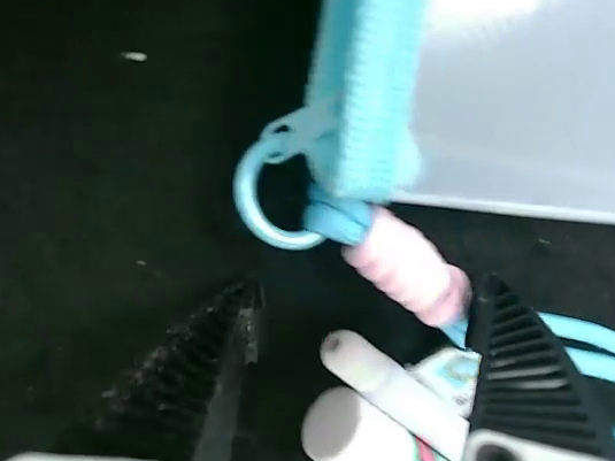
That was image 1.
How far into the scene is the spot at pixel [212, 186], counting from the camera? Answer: 4.9 inches
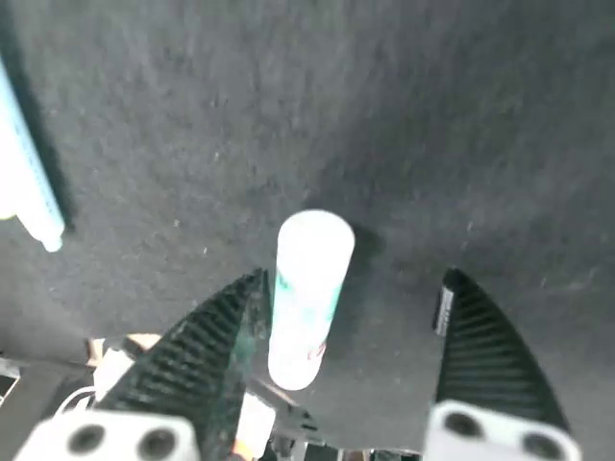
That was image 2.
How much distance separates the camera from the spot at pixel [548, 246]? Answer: 4.3 inches
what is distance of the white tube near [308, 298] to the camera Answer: 5.0 inches
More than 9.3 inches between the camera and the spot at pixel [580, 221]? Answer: no
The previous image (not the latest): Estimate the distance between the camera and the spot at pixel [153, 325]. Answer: 5.3 inches
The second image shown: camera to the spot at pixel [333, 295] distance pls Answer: 5.1 inches
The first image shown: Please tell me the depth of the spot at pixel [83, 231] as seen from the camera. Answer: 4.8 inches
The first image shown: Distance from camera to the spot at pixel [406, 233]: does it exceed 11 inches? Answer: no
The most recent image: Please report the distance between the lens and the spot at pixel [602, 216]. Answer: 3.9 inches
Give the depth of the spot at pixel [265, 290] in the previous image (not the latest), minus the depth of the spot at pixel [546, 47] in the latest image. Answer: 2.4 inches
